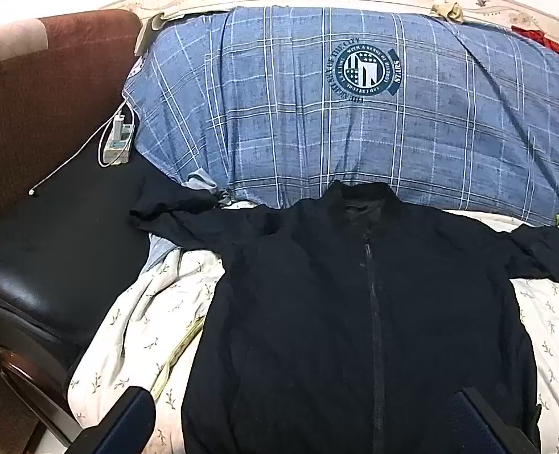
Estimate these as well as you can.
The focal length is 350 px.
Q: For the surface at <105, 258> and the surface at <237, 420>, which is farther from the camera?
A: The surface at <105, 258> is deeper.
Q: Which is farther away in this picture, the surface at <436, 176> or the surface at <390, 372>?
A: The surface at <436, 176> is more distant.
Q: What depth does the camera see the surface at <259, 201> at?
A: Roughly 77.4 centimeters from the viewpoint.
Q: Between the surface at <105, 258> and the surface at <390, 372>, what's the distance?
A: Around 46.4 centimeters, point to point.
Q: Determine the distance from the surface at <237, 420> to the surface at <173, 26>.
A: Somewhere around 85.8 centimeters.
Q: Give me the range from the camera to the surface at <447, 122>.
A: 67.2 centimeters or so.
